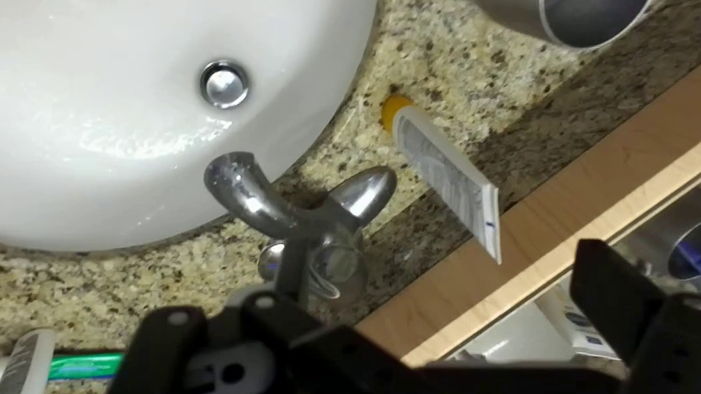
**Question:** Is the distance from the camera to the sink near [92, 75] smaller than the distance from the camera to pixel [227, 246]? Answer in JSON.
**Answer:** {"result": true}

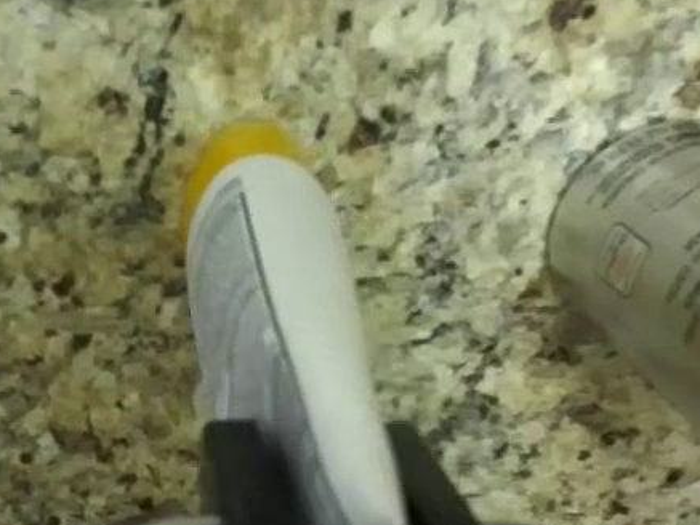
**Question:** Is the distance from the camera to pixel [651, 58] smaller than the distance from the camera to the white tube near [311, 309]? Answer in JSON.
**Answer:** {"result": false}

